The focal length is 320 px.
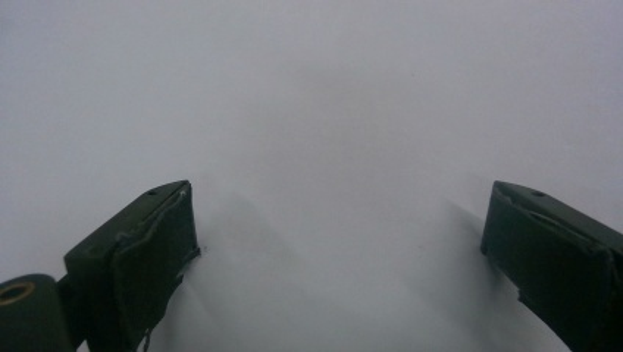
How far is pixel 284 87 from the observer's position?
13.6 centimetres

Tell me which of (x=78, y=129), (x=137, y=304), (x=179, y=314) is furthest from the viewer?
(x=78, y=129)

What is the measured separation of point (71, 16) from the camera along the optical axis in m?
0.154

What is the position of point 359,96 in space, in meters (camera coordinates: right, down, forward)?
(0.020, -0.032, 0.130)

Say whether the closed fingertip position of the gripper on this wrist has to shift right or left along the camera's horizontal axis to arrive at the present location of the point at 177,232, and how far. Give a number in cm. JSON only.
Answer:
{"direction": "left", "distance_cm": 4.2}

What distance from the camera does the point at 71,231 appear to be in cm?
10.8

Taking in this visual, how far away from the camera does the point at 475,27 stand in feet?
0.488

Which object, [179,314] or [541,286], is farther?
[179,314]

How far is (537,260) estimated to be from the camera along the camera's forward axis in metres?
0.068

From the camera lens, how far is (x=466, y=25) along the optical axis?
149 mm

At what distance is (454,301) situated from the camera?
3.95 inches

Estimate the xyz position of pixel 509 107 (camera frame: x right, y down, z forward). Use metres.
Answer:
(0.079, -0.027, 0.127)

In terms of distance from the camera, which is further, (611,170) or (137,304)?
(611,170)

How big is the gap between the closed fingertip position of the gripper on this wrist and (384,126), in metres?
0.034

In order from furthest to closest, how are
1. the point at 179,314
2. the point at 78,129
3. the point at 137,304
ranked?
the point at 78,129
the point at 179,314
the point at 137,304

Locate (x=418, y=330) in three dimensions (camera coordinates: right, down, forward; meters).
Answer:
(0.033, 0.047, 0.097)

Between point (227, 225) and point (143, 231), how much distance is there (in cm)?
4.6

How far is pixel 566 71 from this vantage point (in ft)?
0.445

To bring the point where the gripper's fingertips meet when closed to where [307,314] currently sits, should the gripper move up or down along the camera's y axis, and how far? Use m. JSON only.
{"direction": "down", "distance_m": 0.036}

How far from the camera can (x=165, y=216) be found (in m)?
0.074

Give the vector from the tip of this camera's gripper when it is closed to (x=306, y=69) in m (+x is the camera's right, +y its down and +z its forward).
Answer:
(-0.011, -0.053, 0.028)

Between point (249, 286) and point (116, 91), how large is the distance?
0.332 ft

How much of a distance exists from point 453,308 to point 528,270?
0.036 m

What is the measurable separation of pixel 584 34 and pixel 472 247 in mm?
120

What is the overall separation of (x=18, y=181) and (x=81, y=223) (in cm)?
2.9

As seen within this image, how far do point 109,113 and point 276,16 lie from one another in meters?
0.087

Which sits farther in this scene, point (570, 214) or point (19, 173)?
point (19, 173)
